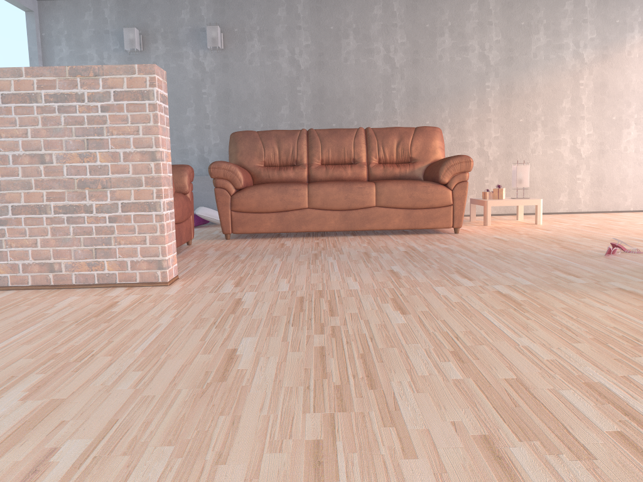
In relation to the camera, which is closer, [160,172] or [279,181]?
[160,172]

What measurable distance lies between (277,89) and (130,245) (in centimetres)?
390

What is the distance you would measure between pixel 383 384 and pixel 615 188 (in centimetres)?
599

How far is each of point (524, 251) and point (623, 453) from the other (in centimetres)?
265

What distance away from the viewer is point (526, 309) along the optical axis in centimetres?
210

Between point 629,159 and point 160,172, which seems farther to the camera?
point 629,159

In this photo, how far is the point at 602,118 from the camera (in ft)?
20.6

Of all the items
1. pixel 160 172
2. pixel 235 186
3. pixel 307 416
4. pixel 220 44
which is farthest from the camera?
pixel 220 44

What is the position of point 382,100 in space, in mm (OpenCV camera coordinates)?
(676, -1566, 6215)

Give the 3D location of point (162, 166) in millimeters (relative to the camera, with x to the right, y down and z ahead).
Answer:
(-766, -359, 2690)

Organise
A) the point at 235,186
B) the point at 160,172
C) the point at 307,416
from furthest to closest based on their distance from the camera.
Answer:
the point at 235,186
the point at 160,172
the point at 307,416

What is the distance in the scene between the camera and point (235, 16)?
6.09 meters

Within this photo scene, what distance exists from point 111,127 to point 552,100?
518 cm

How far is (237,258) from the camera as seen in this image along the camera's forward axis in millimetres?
3563

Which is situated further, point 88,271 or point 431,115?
point 431,115

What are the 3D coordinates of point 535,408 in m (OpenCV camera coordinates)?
(0.47, 0.37, 1.23)

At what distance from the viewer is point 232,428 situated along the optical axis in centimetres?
117

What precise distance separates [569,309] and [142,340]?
5.03 ft

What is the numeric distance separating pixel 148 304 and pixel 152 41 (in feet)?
15.2

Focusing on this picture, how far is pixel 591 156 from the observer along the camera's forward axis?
6.32m

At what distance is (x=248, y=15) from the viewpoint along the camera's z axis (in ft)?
20.0

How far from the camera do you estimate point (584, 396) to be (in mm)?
1288

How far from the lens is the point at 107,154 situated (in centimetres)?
265
